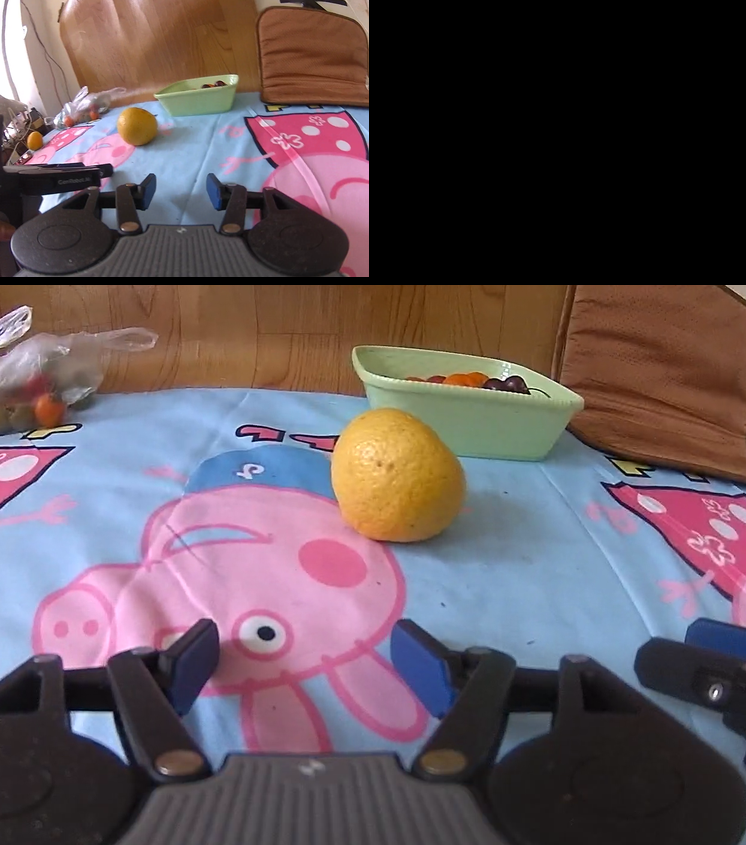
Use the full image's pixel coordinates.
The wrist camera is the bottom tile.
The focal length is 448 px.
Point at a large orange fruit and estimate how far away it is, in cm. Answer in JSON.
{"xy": [398, 474], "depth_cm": 18.1}
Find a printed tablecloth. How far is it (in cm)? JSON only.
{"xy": [510, 587], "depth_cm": 18.7}
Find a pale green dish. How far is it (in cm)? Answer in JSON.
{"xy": [465, 416], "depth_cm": 27.6}
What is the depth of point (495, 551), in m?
0.209
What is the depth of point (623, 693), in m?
0.067
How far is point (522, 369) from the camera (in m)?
0.378
